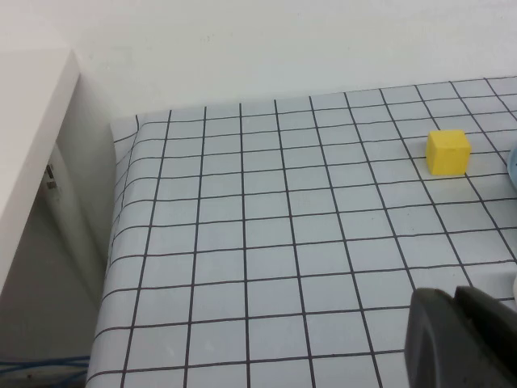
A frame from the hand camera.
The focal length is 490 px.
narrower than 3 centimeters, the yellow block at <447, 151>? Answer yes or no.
no
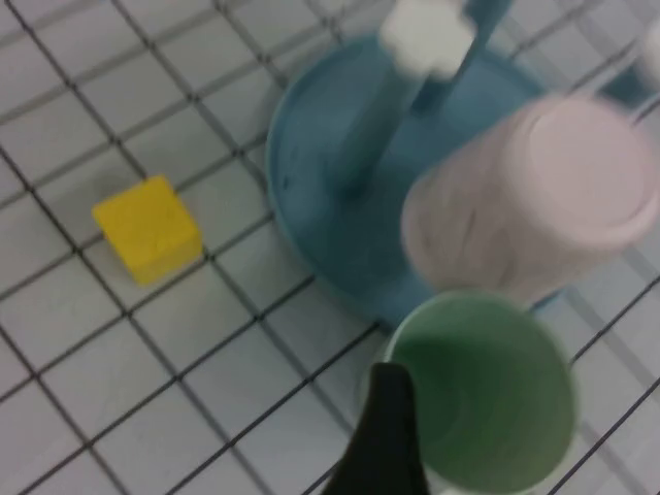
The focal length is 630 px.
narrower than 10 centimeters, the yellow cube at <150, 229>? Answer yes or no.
yes
